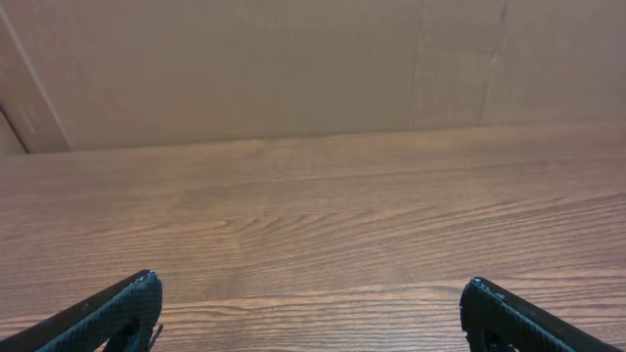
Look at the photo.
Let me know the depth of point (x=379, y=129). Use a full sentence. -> Along the camera's viewing axis, point (x=379, y=129) is 0.628 metres out.
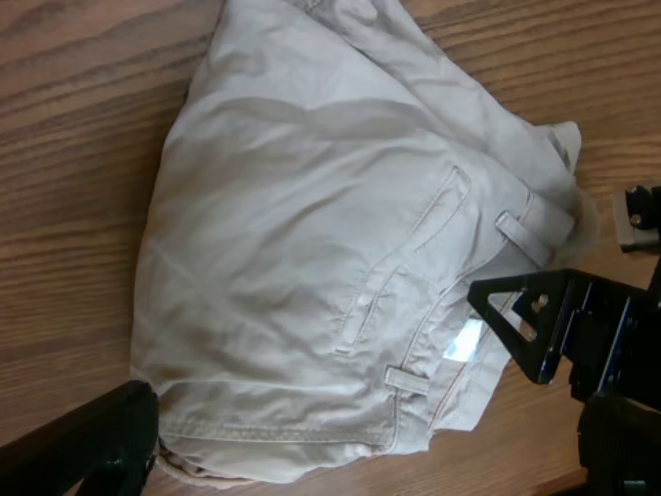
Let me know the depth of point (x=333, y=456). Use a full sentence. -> Along the camera's viewing axis, point (x=333, y=456) is 0.262 metres out.
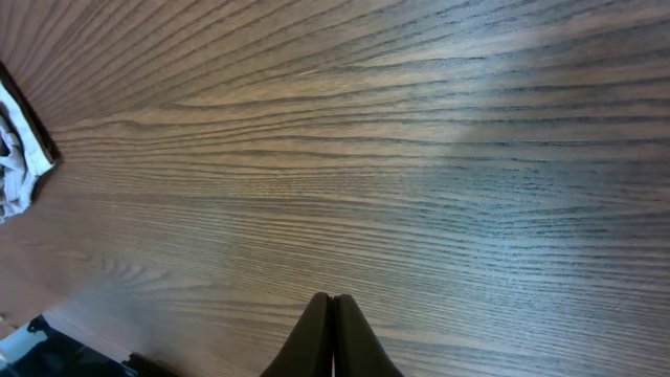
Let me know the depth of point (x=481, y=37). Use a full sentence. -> Along the camera's viewing axis, point (x=481, y=37) is 0.132 metres out.
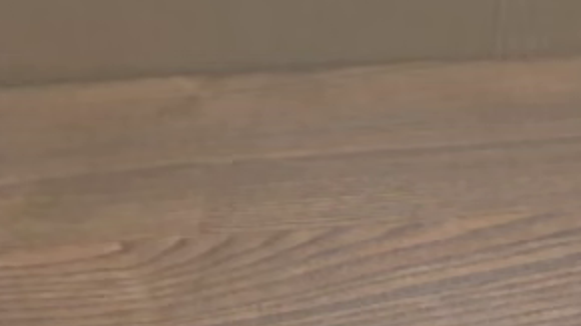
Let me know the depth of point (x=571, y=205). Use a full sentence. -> Along the camera's viewing axis, point (x=571, y=205) is 0.414 metres out.
